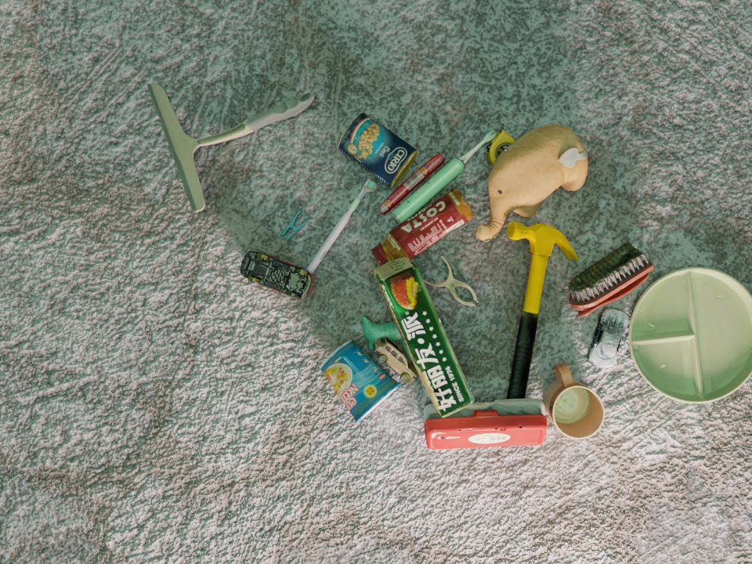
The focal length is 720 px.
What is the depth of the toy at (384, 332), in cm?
119.5
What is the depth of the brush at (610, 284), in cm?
118.9
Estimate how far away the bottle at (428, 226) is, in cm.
117.7
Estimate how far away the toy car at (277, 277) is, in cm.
117.7
